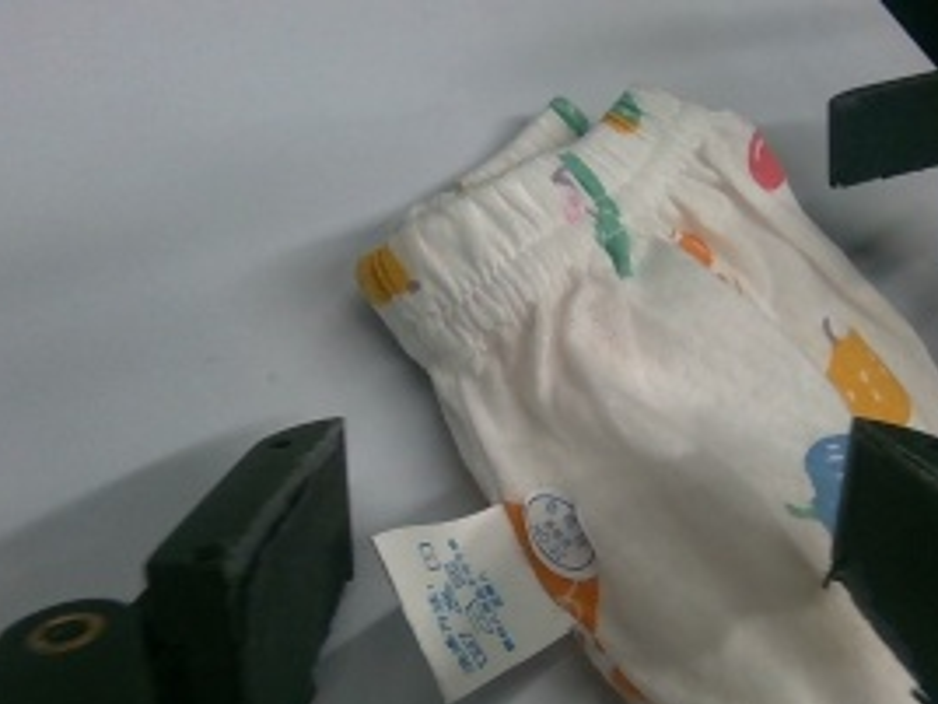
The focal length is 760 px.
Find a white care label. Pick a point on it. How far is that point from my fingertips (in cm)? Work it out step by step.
Where the fingertips would meet: at (593, 470), depth ≈ 11.4 cm
White care label: at (460, 604), depth ≈ 9.6 cm
Forward = object depth - fingertip depth = 9.6 - 11.4 = -1.8 cm
Right of the fingertips ≈ -1.8 cm
Down from the fingertips ≈ 1.6 cm
Distance = √(forward² + right² + down²) = √((-1.8)² + (-1.8)² + 1.6²) = 3.0 cm
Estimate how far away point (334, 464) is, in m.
0.089
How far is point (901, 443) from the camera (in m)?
0.087
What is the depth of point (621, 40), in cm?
22.5
